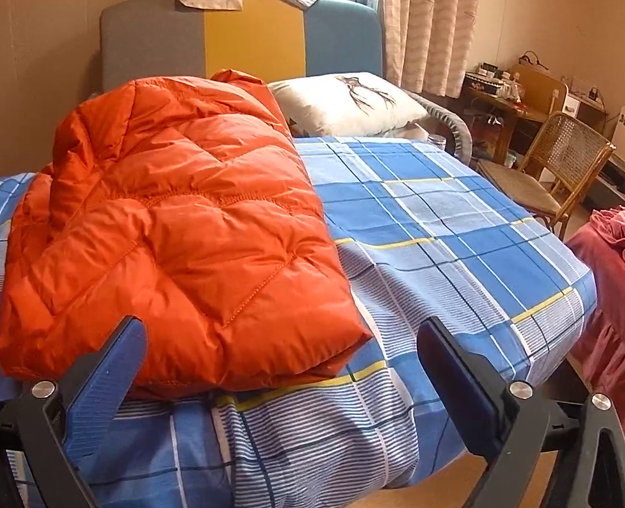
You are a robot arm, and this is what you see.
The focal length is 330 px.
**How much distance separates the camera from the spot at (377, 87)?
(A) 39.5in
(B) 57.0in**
(A)

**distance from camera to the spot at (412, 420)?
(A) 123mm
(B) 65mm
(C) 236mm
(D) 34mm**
(C)

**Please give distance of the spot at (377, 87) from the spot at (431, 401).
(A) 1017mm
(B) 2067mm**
(A)

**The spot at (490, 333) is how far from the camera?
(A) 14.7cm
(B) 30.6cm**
(B)

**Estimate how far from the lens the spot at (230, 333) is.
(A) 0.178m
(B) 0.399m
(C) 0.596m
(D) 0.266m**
(A)

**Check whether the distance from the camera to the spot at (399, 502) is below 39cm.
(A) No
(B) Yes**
(A)

